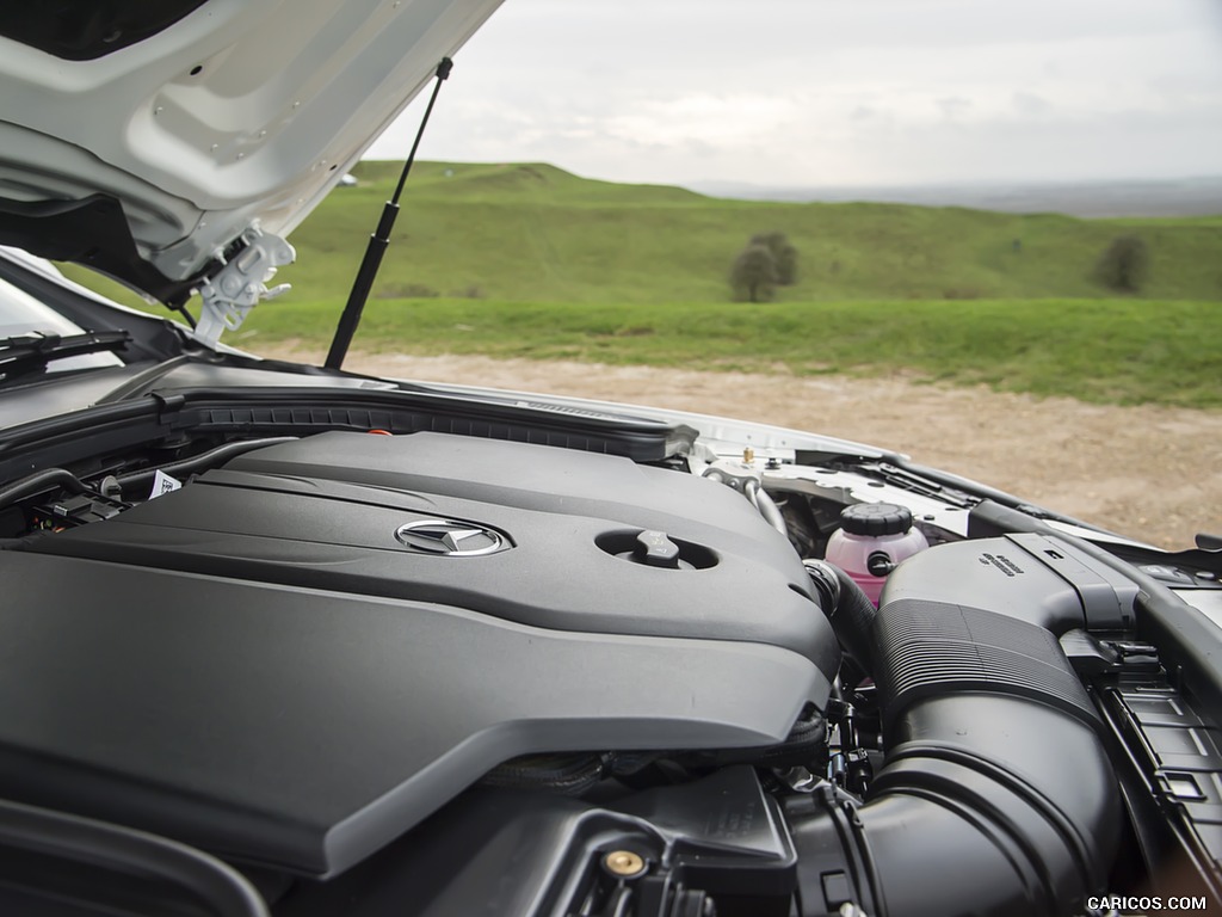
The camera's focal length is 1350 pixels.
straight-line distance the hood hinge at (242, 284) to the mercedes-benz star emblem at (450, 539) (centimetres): 65.0
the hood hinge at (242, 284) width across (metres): 0.078
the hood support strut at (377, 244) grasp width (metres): 0.023
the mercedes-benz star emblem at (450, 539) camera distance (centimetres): 109.7
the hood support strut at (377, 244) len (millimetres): 419
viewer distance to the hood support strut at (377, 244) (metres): 1.698
